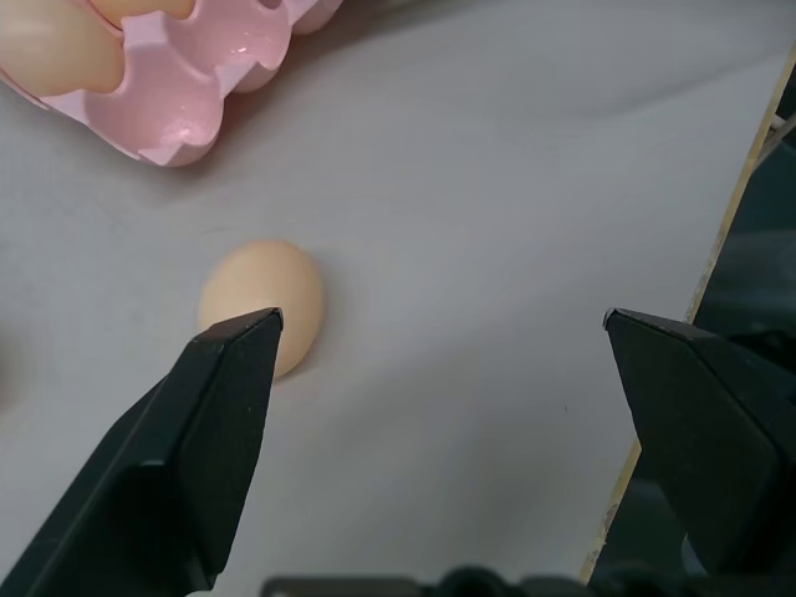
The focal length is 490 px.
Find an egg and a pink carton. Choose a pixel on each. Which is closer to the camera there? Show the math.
Egg: pixel (264, 274), depth ≈ 15.2 cm
Pink carton: pixel (183, 65), depth ≈ 19.3 cm
Compare the depths: 15.2 < 19.3
Answer: egg
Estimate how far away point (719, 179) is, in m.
0.225
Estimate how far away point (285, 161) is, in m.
0.208
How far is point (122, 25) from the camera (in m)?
0.187
